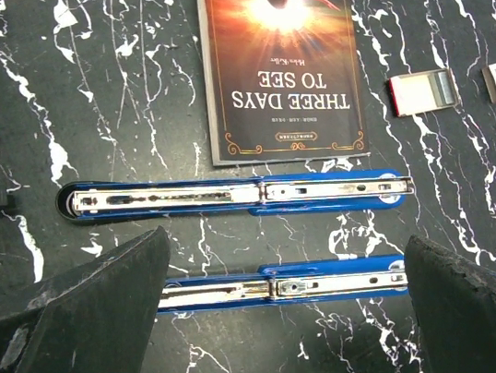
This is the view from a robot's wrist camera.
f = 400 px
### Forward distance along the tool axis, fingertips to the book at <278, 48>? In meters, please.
0.232 m

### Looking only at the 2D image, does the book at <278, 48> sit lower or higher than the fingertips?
higher

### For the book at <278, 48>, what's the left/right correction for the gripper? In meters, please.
0.007 m left

